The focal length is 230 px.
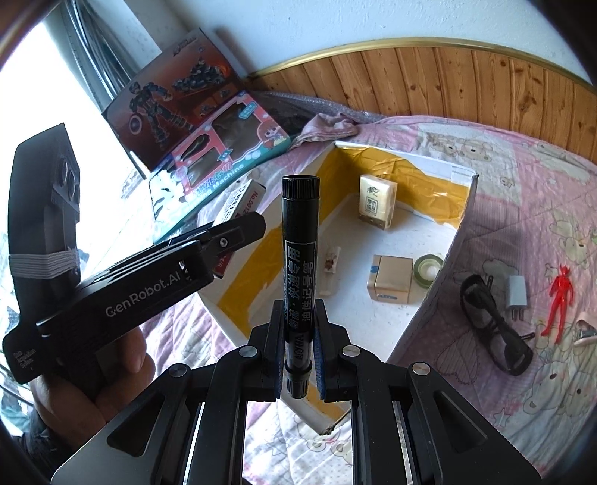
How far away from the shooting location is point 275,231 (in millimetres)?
330

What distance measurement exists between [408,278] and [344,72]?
1.805ft

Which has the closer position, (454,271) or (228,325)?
(228,325)

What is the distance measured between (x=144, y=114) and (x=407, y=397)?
0.886 metres

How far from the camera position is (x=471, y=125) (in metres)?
0.372

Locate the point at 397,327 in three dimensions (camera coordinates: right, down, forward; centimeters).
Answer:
(13.0, 10.1, 25.9)

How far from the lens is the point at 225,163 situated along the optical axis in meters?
0.570

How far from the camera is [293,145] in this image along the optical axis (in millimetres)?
551

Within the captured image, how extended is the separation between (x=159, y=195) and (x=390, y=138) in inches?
26.92

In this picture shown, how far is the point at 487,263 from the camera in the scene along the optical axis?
0.787 feet

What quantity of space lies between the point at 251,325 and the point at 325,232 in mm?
196

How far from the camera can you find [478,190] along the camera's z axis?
30.4 cm

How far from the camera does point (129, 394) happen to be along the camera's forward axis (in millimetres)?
87

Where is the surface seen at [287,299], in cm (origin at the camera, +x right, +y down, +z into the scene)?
(-0.4, 2.2, 9.7)

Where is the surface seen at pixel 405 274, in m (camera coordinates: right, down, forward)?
(0.130, 0.031, 0.249)

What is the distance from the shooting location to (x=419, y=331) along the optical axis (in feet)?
0.800

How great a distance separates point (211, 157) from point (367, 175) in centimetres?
46.7

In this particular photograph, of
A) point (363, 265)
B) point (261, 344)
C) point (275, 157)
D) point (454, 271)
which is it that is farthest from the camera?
point (275, 157)

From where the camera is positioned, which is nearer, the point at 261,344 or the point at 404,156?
the point at 261,344

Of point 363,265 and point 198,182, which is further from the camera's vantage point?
point 198,182

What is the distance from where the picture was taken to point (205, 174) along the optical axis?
587 millimetres

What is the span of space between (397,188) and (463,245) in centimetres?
13.5

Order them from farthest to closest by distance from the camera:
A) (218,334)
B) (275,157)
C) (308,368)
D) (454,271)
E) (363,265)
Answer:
(275,157), (218,334), (363,265), (454,271), (308,368)
